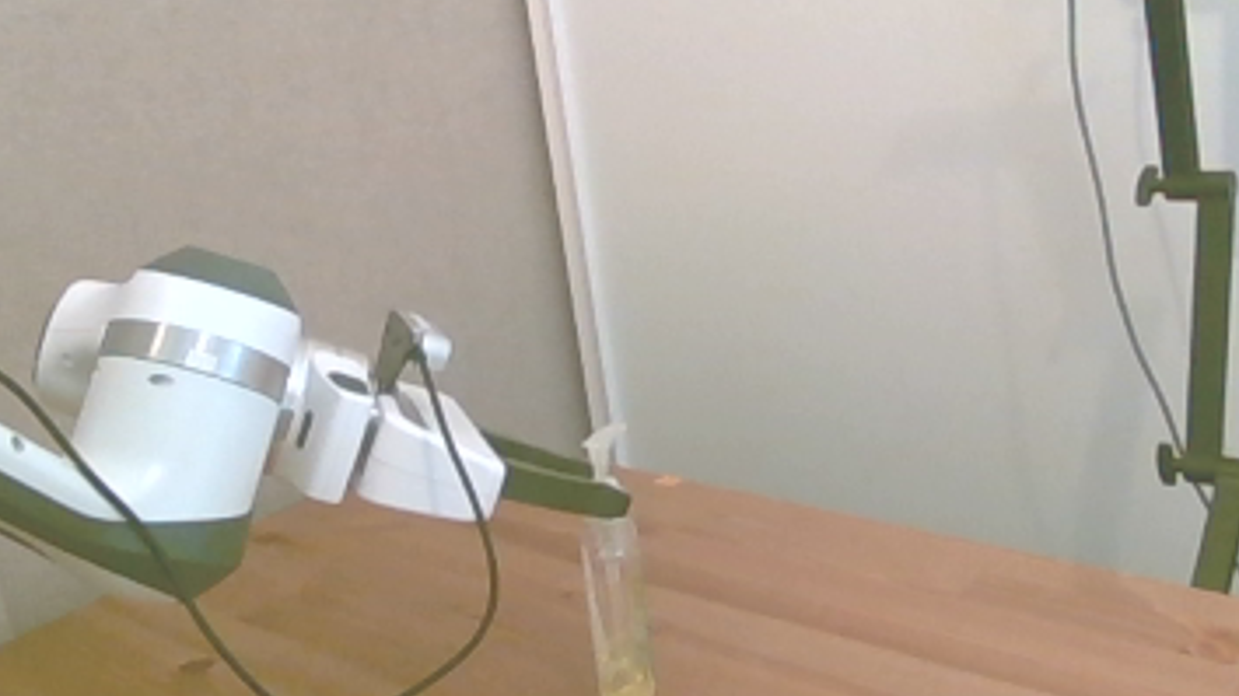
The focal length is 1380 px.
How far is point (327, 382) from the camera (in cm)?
78.5
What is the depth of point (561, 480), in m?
0.848
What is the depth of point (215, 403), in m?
0.690
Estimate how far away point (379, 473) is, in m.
0.762
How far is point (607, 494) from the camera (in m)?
0.864
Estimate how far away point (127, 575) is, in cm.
66.4
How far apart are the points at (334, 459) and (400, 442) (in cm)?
3.7
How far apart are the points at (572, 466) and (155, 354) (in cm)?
31.1
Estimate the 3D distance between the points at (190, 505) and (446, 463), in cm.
14.2
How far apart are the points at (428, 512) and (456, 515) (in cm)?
1.6
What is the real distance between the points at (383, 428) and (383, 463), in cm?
1.9
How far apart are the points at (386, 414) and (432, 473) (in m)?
0.042
